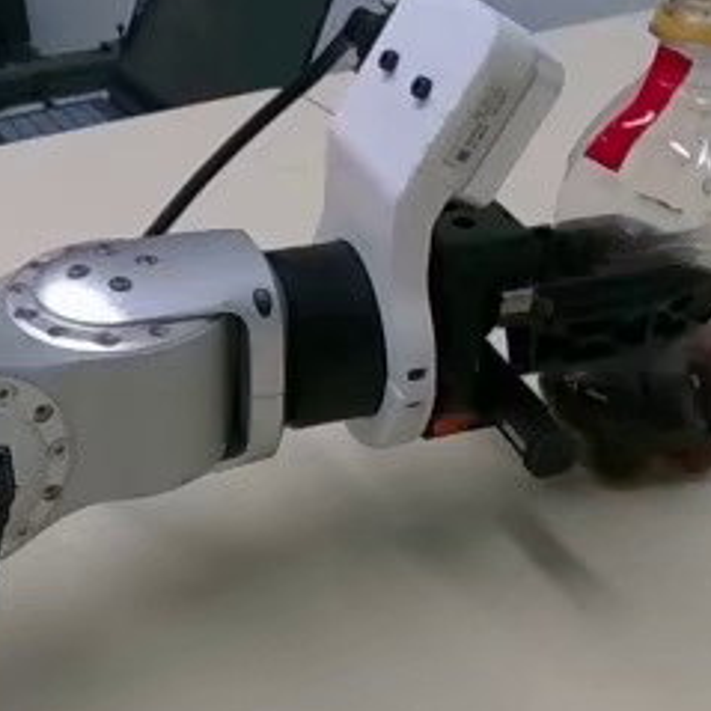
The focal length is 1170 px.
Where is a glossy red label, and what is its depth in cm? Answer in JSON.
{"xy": [667, 72], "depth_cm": 31.0}
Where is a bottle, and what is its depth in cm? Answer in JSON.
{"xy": [688, 171], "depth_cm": 30.8}
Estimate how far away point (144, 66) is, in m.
1.09
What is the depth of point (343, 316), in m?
0.29
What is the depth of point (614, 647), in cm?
30.0
